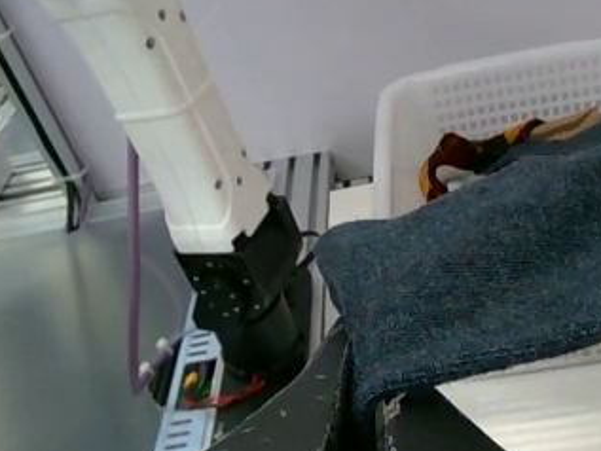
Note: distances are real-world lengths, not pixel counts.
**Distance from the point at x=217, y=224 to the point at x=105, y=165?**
429 mm

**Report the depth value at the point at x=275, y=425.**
93 mm

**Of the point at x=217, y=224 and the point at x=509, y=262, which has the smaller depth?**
the point at x=509, y=262

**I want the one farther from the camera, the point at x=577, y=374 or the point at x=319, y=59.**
the point at x=319, y=59

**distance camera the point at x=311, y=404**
100 mm

